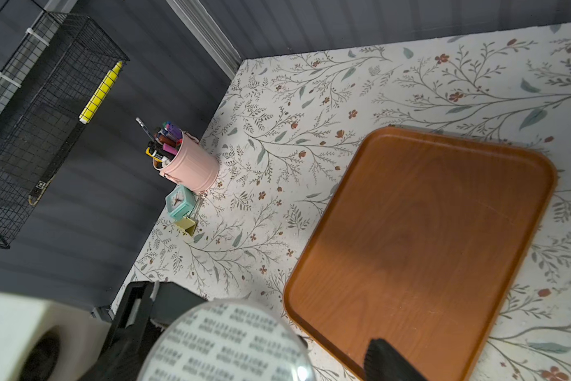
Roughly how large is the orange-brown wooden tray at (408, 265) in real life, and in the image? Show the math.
Real size ~ 30.5 cm
Opposite edges: (357, 375), (466, 139)
Size in the image = sqrt((466 - 357)**2 + (375 - 139)**2) = 260 px
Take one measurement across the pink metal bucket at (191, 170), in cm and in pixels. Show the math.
Real size ~ 8.6 cm
Opposite edges: (181, 184), (203, 149)
Size in the image = sqrt((203 - 181)**2 + (184 - 149)**2) = 41 px
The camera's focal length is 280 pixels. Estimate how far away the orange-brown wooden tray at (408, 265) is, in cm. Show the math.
Distance from the camera = focal length * real size / size in the image = 280 * 30.5 / 260 = 32.8 cm
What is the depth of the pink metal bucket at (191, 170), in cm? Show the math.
Distance from the camera = focal length * real size / size in the image = 280 * 8.6 / 41 = 58.7 cm
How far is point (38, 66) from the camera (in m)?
0.52
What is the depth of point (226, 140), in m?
0.68
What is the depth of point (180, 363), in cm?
8.1
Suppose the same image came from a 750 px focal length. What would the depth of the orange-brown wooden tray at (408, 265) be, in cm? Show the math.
Distance from the camera = focal length * real size / size in the image = 750 * 30.5 / 260 = 88.0 cm
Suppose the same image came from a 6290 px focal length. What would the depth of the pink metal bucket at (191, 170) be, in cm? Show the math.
Distance from the camera = focal length * real size / size in the image = 6290 * 8.6 / 41 = 1319.4 cm
